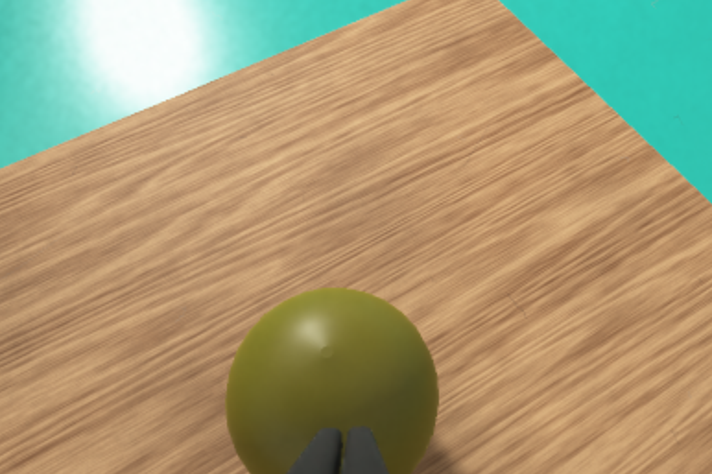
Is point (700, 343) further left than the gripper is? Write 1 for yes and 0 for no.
0
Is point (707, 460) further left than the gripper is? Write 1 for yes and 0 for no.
0
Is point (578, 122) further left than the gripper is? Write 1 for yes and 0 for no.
0
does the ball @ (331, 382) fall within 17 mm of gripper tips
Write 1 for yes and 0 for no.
0
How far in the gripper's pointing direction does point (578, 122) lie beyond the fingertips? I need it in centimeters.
approx. 15.6 cm
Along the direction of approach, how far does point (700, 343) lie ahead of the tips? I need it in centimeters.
approx. 9.9 cm
